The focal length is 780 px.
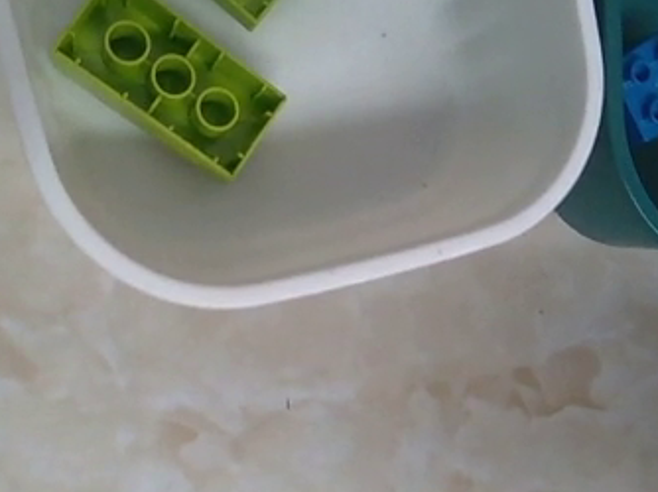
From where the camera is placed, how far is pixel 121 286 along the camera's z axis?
0.252m

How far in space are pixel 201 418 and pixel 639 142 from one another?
18.9 cm

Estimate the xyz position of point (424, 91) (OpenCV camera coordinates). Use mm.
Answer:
(34, -55, 285)

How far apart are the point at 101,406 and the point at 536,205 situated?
0.150m

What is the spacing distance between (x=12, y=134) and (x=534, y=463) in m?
0.222

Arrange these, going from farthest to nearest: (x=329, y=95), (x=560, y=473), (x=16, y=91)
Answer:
(x=560, y=473) → (x=329, y=95) → (x=16, y=91)

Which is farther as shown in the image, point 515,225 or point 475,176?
point 475,176

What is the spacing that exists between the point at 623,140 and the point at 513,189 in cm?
3.5

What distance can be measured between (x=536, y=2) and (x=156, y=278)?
146mm

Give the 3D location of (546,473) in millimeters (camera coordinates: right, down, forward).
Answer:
(85, 89, 298)

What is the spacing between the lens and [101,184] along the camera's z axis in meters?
0.248

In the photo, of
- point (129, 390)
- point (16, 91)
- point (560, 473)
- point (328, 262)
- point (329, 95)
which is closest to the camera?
point (16, 91)

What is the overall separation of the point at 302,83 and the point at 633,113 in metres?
0.122

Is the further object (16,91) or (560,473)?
(560,473)

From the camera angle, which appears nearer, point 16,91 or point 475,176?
point 16,91

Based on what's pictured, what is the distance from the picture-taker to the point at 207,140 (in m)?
0.247

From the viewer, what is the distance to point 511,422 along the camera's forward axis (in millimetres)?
294

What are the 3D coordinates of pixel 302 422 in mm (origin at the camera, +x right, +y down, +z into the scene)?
(-9, 62, 268)

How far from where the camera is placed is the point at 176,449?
0.835ft

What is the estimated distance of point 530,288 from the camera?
29.9cm

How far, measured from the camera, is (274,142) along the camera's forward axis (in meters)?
0.268

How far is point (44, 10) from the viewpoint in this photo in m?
0.245

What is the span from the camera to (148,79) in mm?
238
